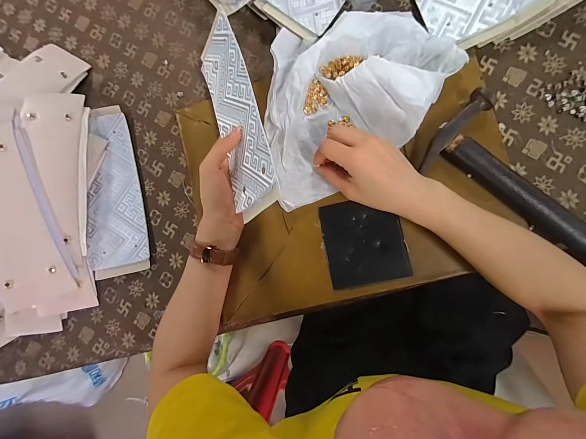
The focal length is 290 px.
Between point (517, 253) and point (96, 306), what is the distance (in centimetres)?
55.2

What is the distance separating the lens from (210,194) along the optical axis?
34.3cm

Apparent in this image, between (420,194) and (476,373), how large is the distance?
0.392 metres

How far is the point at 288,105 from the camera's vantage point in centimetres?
36.8

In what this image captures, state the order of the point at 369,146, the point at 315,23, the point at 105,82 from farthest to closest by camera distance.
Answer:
the point at 105,82, the point at 315,23, the point at 369,146

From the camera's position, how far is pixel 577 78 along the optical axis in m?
0.353

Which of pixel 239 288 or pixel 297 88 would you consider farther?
pixel 239 288

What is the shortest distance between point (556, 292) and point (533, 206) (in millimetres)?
96

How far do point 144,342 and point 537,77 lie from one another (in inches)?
24.95

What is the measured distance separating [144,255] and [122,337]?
12.6 centimetres

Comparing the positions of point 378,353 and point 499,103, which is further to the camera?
point 378,353

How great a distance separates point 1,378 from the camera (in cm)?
44.7

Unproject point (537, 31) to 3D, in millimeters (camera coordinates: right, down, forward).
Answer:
(303, -233, 362)

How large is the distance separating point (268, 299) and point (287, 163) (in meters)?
0.185

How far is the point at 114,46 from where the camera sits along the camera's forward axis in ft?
1.480

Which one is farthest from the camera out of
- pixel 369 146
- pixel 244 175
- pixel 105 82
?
pixel 105 82

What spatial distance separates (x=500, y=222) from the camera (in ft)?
1.025

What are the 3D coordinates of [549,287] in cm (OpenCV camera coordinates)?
(26.4, 7.0, 30.0)

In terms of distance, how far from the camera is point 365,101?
0.360 meters

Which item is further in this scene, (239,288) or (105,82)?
(105,82)

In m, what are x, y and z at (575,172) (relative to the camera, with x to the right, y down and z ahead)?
(0.342, -0.056, 0.353)

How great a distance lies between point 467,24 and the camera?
1.180 ft

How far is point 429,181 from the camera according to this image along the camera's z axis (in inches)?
12.84
